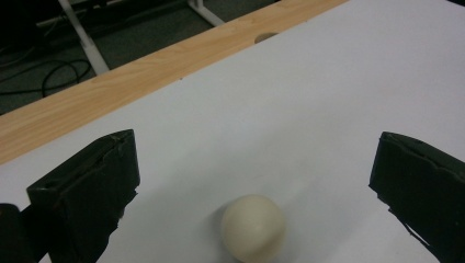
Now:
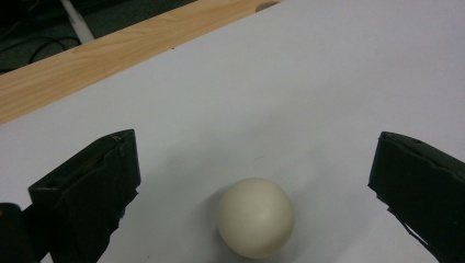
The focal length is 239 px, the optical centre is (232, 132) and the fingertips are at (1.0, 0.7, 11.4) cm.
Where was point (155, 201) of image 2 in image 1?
[162, 216]
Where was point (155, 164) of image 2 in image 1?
[161, 183]
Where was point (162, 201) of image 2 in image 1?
[169, 215]
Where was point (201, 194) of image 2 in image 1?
[206, 210]
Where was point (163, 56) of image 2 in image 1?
[173, 86]
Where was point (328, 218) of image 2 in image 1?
[320, 225]
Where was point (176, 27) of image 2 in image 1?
[183, 58]
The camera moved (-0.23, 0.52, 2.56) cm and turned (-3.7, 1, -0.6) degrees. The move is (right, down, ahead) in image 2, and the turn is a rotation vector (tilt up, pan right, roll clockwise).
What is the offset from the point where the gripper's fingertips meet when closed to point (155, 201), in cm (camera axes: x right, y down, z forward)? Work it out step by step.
In image 1: (162, 216)
Lens distortion: small
With the camera's turn undone = (162, 216) rotated by (3.7, -1, 0.6) degrees = (158, 199)
Disparity in x = 158 - 155 = 3 px, too small to triangulate
Depth by eye ~ 14.9 cm
Right of the camera = (x - centre x) * depth / focal length = (155 - 232) * 14.9 / 239 = -4.8 cm
Down from the camera = (y - centre y) * depth / focal length = (201 - 132) * 14.9 / 239 = 4.3 cm
From the fingertips = (right, down, depth) - fingertips = (-4.8, 4.3, 14.9) - (1.0, 0.7, 11.4) = (-5.8, 3.6, 3.5) cm
If I closed now, would that point be between the fingertips? no
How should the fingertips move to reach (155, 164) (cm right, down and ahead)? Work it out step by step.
In image 1: (161, 183)
Lens distortion: small
With the camera's turn undone = (161, 183) rotated by (3.7, -1, 0.6) degrees = (157, 167)
Disparity in y = 167 - 164 = 3 px, too small to triangulate
Depth by eye ~ 16.2 cm
Right of the camera = (x - centre x) * depth / focal length = (155 - 232) * 16.2 / 239 = -5.2 cm
Down from the camera = (y - centre y) * depth / focal length = (164 - 132) * 16.2 / 239 = 2.2 cm
From the fingertips = (right, down, depth) - fingertips = (-5.2, 2.2, 16.2) - (1.0, 0.7, 11.4) = (-6.2, 1.5, 4.8) cm
If I closed now, would that point be between the fingertips? no
